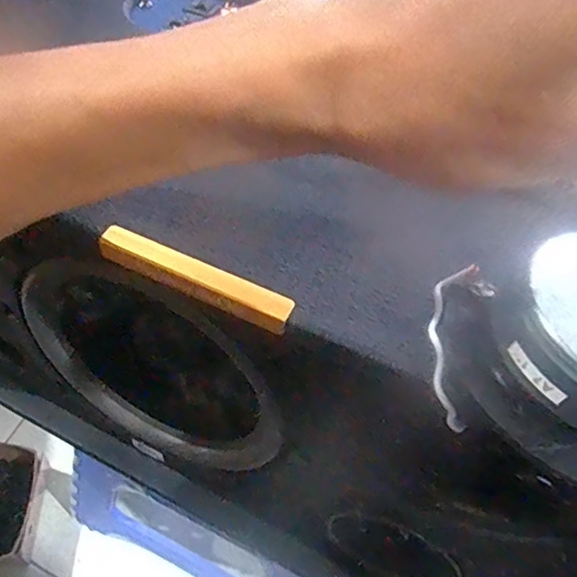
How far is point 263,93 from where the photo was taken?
0.486ft

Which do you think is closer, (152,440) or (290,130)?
(290,130)

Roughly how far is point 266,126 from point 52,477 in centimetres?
67.9

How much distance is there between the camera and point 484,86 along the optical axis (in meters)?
0.128

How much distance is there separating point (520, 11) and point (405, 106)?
0.029 metres

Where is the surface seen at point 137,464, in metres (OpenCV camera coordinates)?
(-0.113, 0.130, 0.403)

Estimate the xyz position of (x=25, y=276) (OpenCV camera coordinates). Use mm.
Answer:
(-149, -7, 296)

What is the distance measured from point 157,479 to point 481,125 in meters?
0.352

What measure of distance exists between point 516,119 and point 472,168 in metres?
0.018

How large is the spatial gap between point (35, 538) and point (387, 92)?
2.282 feet

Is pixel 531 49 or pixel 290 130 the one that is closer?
pixel 531 49

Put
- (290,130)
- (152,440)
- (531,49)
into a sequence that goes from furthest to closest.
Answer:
(152,440)
(290,130)
(531,49)

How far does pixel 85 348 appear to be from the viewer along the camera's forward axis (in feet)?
1.143

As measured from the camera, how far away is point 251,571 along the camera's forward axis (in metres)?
0.675

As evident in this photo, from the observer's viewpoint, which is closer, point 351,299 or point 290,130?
point 290,130

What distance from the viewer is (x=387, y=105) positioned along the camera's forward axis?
14.0 cm

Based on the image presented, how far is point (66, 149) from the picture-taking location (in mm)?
162

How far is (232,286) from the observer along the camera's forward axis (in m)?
0.210

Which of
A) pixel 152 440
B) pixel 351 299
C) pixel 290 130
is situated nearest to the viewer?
pixel 290 130

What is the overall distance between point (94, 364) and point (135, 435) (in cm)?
6.6

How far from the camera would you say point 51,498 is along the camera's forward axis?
67.4cm

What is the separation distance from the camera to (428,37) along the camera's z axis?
130mm

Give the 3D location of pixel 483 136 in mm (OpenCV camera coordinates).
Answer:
(43, -35, 136)
